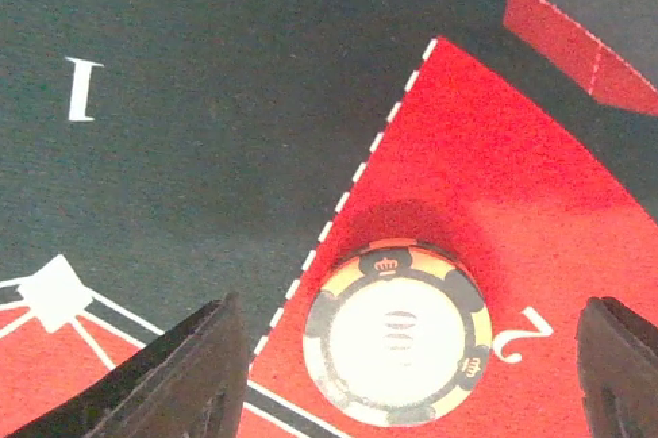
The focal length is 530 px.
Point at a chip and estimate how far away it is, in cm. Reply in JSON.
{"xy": [399, 334], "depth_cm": 11.0}
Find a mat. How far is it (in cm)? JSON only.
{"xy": [173, 87], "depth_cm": 11.0}
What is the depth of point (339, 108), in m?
0.113
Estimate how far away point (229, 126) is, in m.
0.112
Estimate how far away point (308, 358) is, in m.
0.109
